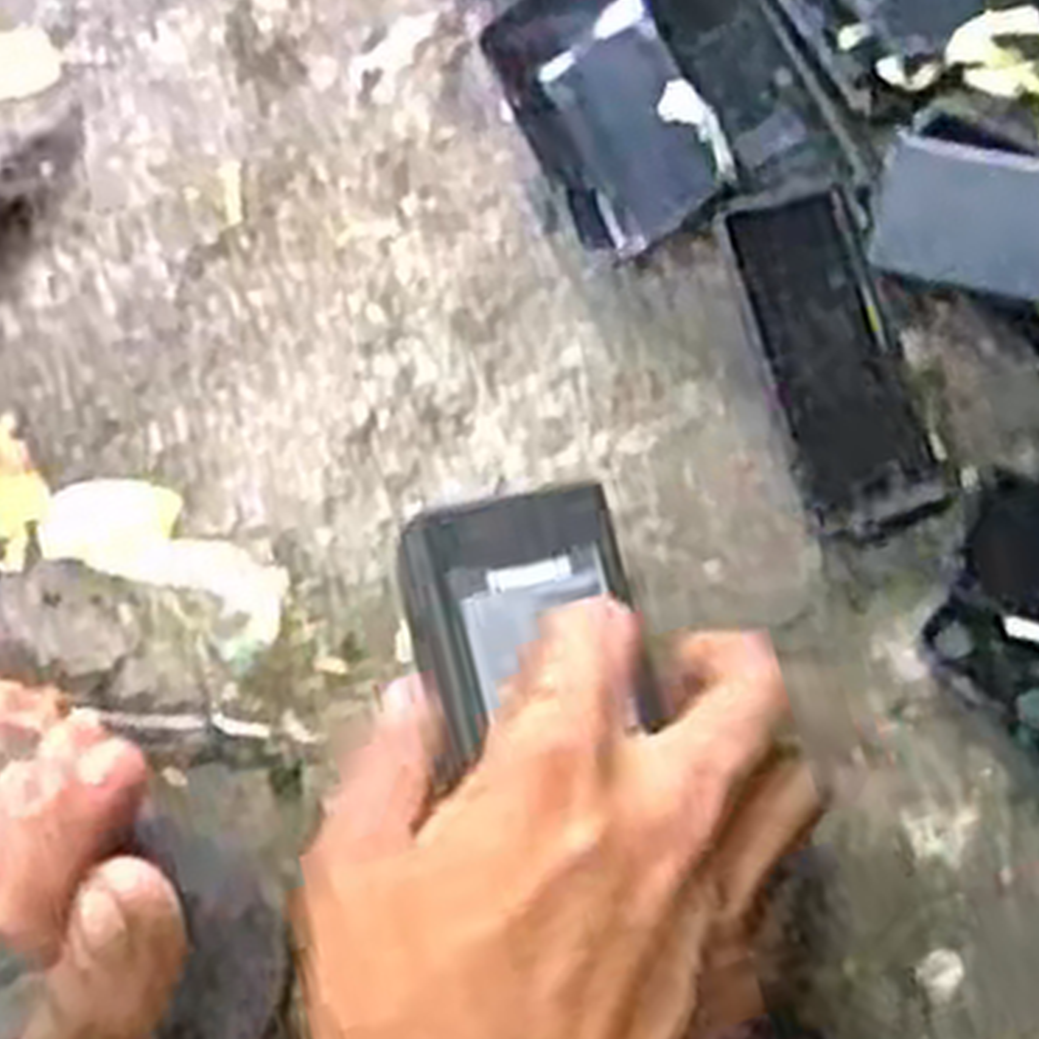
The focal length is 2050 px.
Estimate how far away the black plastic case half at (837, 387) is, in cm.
55.2
